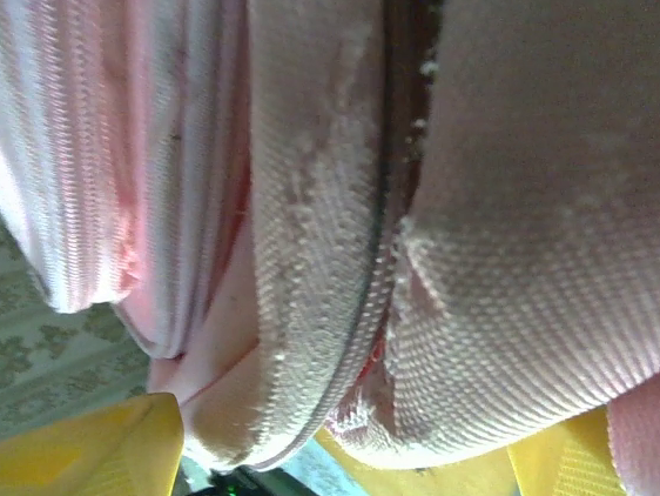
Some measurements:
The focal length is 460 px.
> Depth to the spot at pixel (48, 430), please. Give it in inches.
2.9 inches, roughly.
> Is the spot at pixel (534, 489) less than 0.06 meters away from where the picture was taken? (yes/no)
no
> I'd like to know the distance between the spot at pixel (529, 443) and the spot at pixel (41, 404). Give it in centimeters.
The distance is about 69.1 centimeters.
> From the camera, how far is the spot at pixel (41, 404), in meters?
Close to 0.609 meters.
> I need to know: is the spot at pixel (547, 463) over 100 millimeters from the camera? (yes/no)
no
